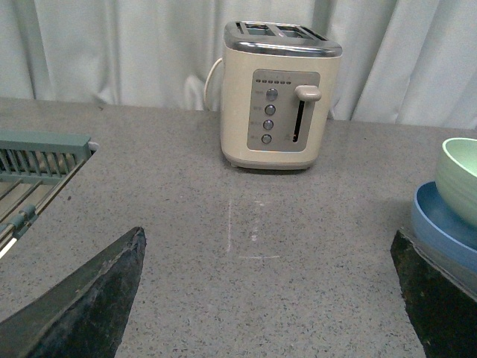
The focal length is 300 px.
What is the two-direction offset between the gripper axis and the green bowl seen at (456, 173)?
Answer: 20 cm to the right / 6 cm down
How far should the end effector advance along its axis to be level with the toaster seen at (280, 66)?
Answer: 32 cm
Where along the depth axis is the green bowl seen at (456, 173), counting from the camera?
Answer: 28 cm
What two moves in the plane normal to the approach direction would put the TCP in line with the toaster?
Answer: 4 cm to the right / 1 cm up
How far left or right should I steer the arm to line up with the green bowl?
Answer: 20 cm to the right
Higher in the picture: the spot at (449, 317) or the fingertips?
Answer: the fingertips
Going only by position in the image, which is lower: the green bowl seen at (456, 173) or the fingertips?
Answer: the fingertips
